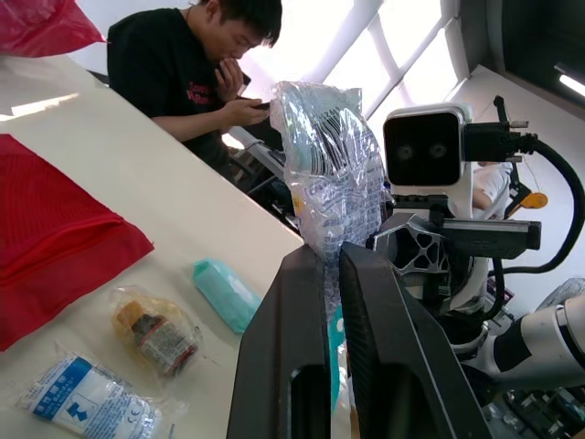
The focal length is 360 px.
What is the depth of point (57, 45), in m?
0.459
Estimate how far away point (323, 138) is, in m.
0.104
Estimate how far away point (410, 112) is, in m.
0.193
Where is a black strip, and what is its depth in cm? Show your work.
Pixel: (510, 349)
Edge pixels: (494, 350), (524, 342)
Span in the image = √((524 - 494)² + (350 - 342)²) = 31 px
True span ≈ 2.8 cm
Distance from the camera = focal length × true span / span in the image = 360 × 2.8 / 31 = 32.5 cm
